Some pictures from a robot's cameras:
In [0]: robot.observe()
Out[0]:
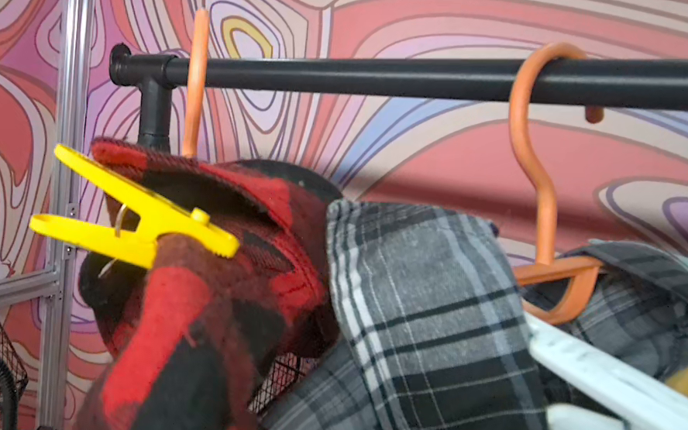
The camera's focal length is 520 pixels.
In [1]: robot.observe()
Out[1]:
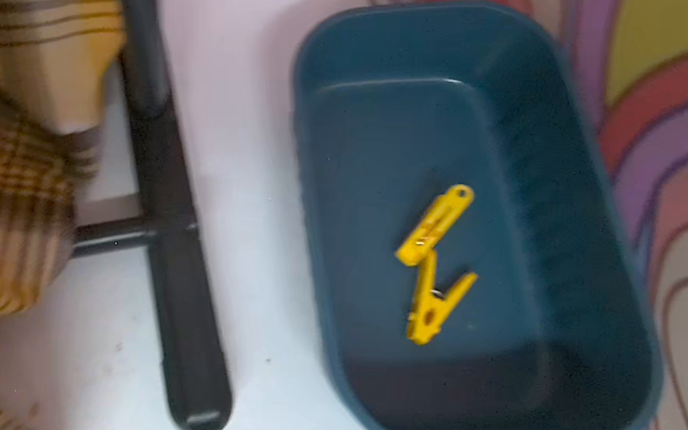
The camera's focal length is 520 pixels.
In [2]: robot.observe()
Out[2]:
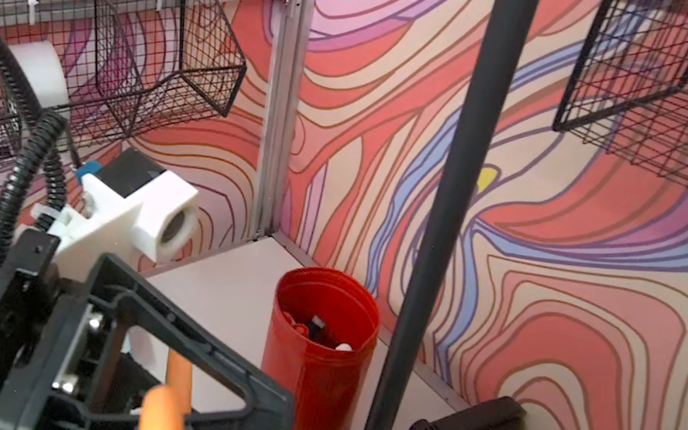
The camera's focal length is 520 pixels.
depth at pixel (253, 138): 825 mm
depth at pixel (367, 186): 771 mm
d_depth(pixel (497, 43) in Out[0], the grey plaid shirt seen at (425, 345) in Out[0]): 484 mm
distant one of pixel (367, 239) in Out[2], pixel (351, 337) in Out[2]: Pixel (367, 239) in Out[2]
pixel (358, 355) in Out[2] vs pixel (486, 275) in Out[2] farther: Pixel (486, 275) in Out[2]
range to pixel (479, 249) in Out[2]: 676 mm
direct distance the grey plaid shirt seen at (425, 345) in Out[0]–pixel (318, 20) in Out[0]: 587 mm
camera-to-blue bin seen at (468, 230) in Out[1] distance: 397 mm
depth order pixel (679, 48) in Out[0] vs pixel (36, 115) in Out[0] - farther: Pixel (36, 115) in Out[0]
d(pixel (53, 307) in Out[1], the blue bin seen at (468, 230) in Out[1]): 282 mm
